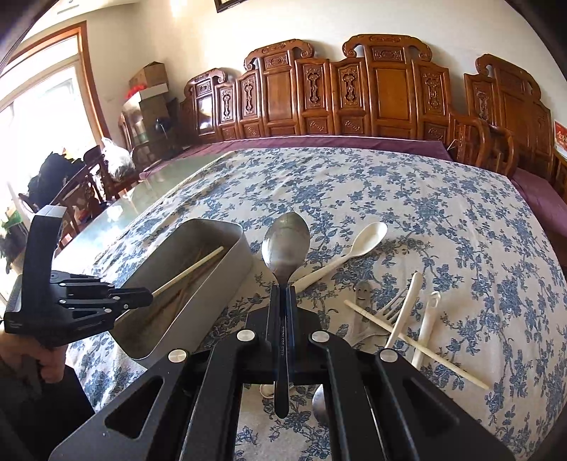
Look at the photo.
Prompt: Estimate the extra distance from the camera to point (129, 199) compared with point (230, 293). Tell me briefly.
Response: Roughly 0.422 metres.

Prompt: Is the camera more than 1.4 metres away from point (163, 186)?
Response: nope

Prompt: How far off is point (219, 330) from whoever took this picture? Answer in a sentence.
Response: It's roughly 0.224 metres from the lens.

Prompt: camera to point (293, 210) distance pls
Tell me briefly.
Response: 0.375 metres.

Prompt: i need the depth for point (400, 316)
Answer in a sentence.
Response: I'd say 0.181 metres.

